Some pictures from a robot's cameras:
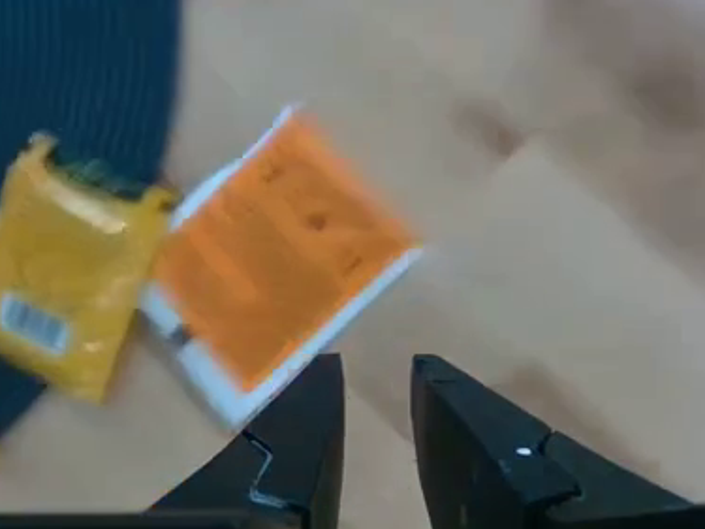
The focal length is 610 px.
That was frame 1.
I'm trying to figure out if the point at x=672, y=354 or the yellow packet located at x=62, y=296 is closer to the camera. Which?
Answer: The point at x=672, y=354
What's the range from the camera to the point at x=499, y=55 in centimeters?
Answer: 18.2 centimetres
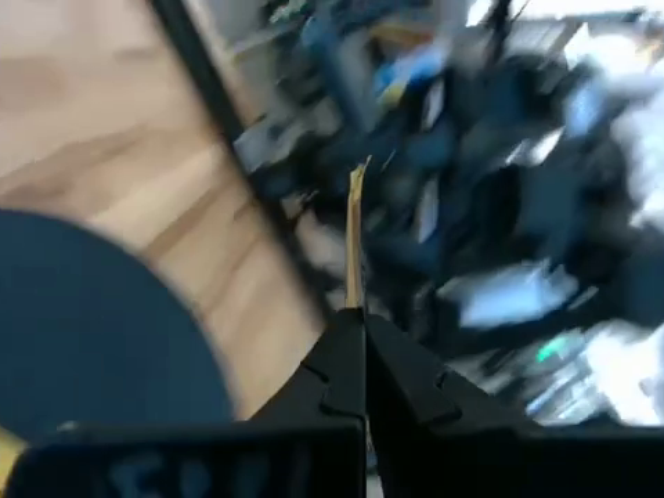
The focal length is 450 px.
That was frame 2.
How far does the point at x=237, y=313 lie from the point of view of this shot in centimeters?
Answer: 51.3 centimetres
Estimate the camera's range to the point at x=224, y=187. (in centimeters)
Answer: 58.2 centimetres
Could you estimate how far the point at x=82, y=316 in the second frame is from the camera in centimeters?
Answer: 31.7 centimetres
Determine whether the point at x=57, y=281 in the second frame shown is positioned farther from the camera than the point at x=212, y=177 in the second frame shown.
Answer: Nope
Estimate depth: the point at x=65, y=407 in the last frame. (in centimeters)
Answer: 28.2 centimetres
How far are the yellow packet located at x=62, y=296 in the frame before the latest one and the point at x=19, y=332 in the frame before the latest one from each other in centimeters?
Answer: 2.2 centimetres
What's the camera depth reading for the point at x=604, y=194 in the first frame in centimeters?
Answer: 17.5 centimetres
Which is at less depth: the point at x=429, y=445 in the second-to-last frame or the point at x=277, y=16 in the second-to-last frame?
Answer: The point at x=429, y=445 in the second-to-last frame
